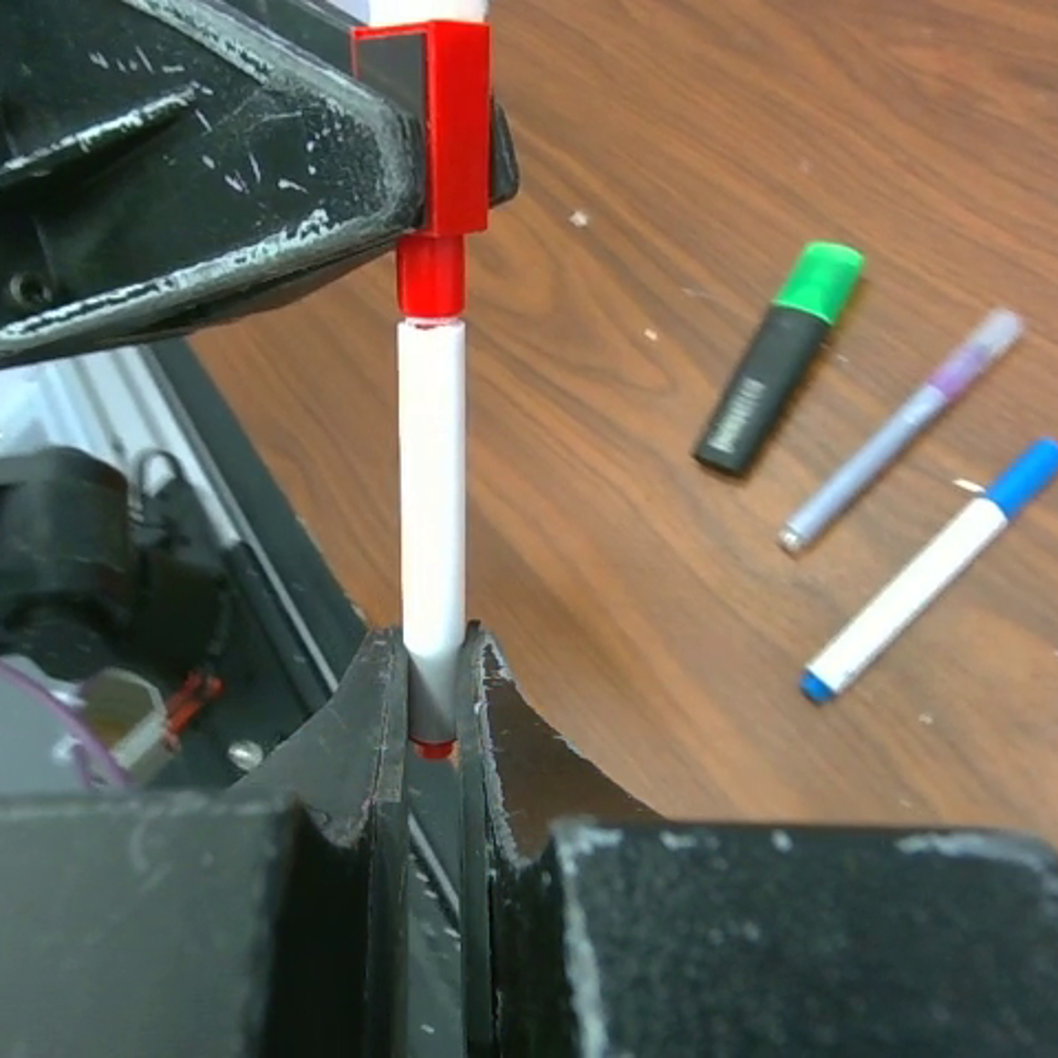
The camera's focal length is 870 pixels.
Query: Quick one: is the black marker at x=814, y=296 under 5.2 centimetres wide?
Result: Yep.
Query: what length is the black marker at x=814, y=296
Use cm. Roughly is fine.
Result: 11 centimetres.
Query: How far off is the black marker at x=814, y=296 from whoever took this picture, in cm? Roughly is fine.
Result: 35 centimetres.
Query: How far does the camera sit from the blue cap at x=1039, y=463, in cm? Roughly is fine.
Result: 30 centimetres.
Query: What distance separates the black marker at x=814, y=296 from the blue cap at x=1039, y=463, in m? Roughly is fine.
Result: 0.11 metres.
